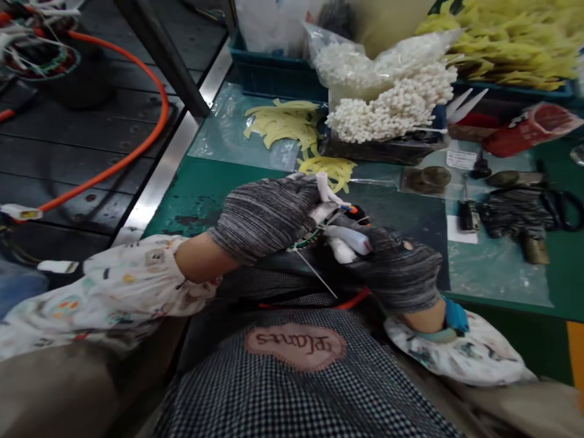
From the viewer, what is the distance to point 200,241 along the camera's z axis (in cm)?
17.9

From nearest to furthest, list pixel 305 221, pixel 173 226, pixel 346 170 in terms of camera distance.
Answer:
pixel 305 221 → pixel 173 226 → pixel 346 170

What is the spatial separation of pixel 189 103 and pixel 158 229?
0.999 ft

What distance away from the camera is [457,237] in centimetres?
34.1

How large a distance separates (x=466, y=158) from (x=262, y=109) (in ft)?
1.41

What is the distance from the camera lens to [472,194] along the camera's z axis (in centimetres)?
35.5

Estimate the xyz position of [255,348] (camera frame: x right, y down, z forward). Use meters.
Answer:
(-0.041, 0.188, 0.206)

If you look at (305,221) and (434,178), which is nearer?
(305,221)

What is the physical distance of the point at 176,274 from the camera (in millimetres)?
172

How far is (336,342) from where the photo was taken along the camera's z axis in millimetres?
236

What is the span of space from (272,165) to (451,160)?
1.145 ft

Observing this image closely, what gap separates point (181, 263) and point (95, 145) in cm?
41.9

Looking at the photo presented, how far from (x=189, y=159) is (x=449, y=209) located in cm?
49.4

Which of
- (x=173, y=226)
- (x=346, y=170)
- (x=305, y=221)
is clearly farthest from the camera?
(x=346, y=170)

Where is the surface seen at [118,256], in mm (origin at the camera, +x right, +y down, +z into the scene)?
(-176, 50, 186)

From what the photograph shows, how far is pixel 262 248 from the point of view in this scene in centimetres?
17.4

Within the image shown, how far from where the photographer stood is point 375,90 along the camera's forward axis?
9.91 inches

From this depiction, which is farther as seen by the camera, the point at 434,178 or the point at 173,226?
the point at 434,178

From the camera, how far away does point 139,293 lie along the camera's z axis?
0.510ft

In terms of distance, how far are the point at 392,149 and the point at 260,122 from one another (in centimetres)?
26.0

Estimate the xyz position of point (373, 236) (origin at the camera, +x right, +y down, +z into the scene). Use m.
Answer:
(0.082, 0.024, 0.196)

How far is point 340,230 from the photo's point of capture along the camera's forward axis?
234 mm
